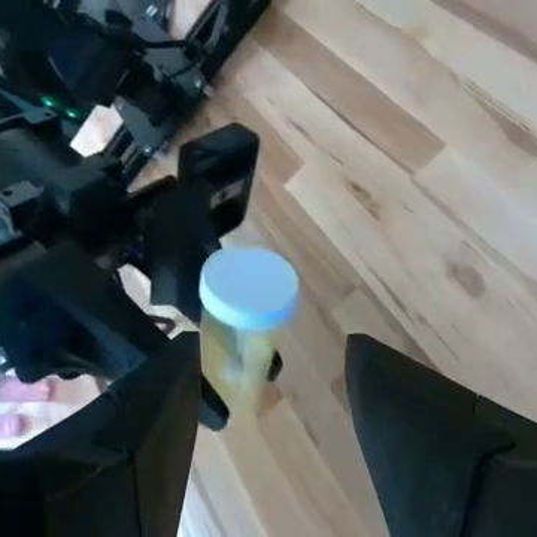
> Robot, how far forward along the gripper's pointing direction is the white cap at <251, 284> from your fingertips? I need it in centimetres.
Approximately 2.5 centimetres.
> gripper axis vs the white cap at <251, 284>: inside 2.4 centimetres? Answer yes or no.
yes
